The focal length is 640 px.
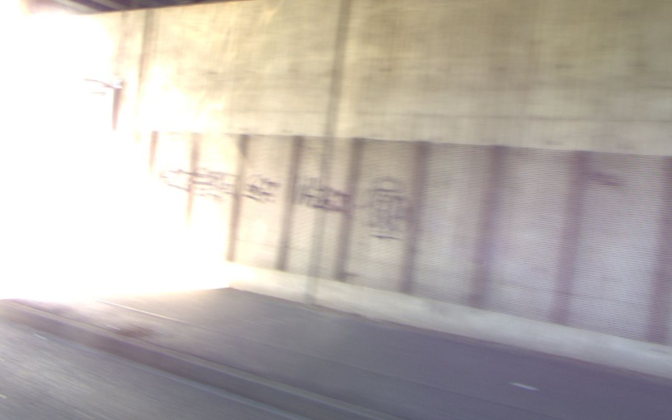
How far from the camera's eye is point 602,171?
7.40 meters

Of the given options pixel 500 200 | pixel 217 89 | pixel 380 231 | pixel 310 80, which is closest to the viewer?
pixel 500 200

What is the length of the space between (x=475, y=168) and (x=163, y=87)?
6.10 meters

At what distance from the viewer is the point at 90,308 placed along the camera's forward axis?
751 centimetres

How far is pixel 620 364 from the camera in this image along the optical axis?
7105mm

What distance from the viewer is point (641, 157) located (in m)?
7.17

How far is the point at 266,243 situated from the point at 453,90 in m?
3.67

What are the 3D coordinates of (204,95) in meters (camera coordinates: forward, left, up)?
(10.92, 2.23, 1.86)

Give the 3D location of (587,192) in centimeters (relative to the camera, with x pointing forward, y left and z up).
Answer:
(747, -298, 20)

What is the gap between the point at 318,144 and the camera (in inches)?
378

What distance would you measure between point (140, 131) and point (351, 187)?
4.75 metres

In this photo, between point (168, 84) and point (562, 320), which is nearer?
point (562, 320)

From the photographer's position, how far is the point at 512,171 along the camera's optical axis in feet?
26.2

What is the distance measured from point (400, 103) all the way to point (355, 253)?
2142 mm

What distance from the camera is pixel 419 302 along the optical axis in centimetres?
850

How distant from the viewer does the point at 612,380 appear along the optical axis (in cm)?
652

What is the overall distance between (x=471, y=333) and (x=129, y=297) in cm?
455

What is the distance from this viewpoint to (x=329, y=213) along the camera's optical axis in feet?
31.0

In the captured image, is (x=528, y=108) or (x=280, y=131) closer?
(x=528, y=108)

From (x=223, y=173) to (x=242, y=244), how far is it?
1.20m

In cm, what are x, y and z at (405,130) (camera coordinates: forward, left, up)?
(883, -97, 106)

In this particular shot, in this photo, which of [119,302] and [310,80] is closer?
[119,302]

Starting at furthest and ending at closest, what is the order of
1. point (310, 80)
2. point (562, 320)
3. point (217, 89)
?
point (217, 89) → point (310, 80) → point (562, 320)
